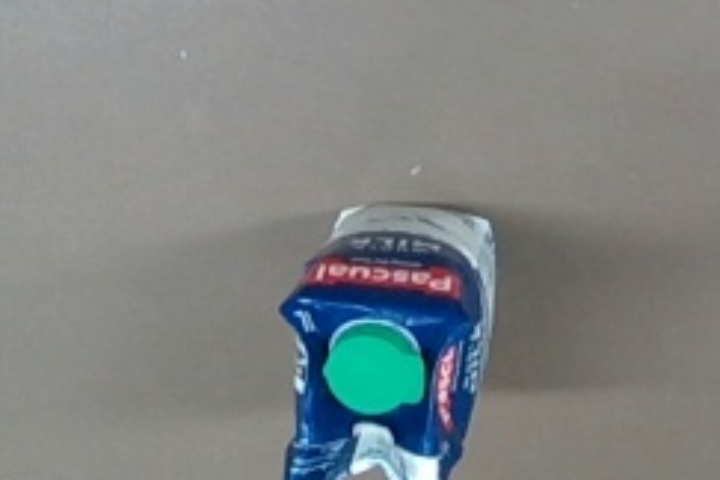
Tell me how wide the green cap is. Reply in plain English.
A gripper closing on the green cap needs an opening of about 3.5 centimeters.

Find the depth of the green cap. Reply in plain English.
In camera coordinates, the green cap has a depth of 39.5 centimeters.

